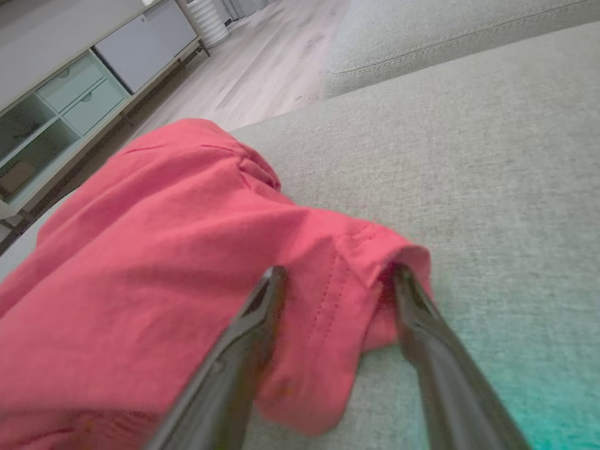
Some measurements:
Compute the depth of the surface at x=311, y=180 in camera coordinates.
Approx. 17.9 centimetres.
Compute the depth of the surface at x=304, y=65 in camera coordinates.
Approx. 153.6 centimetres.
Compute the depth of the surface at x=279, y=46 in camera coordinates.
Approx. 198.1 centimetres.
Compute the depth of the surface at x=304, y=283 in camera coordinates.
Approx. 10.0 centimetres.
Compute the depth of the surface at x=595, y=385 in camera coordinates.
Approx. 6.3 centimetres.
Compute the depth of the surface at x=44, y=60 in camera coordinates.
Approx. 203.4 centimetres.
